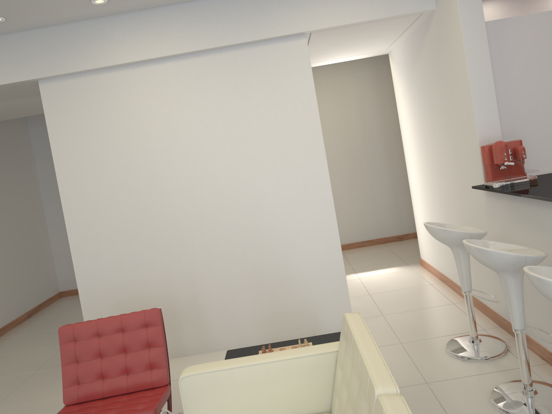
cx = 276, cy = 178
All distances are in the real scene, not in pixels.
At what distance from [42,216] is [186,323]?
14.9 ft

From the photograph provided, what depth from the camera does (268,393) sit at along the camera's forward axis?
231cm

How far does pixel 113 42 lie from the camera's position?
4269 mm

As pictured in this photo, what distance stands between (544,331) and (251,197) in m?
2.51

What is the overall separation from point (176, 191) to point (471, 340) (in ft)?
9.09

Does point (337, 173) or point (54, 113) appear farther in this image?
point (337, 173)

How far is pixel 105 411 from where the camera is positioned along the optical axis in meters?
2.86

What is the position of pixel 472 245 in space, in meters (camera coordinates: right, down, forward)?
(1.14, 0.39, 2.76)

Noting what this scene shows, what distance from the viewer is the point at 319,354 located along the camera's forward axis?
90.6 inches

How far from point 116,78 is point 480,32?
3.14 meters

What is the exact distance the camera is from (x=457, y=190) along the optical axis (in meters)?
4.45

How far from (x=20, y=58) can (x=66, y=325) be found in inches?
97.5

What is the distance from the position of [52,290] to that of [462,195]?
652 centimetres

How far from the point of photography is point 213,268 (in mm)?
4445

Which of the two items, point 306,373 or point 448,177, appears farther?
point 448,177

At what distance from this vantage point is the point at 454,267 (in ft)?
16.1

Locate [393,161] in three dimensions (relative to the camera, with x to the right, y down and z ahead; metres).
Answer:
(1.92, -0.28, 7.82)

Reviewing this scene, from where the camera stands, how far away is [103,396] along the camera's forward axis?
3.14 m

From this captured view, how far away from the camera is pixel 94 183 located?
14.5 ft

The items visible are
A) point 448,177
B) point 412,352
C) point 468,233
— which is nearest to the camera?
point 468,233

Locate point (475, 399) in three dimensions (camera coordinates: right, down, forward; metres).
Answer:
(1.25, 1.38, 2.99)

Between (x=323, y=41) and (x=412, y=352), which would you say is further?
(x=323, y=41)

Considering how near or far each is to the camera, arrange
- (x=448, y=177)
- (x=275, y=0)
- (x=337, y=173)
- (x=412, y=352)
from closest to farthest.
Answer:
(x=412, y=352) < (x=275, y=0) < (x=448, y=177) < (x=337, y=173)
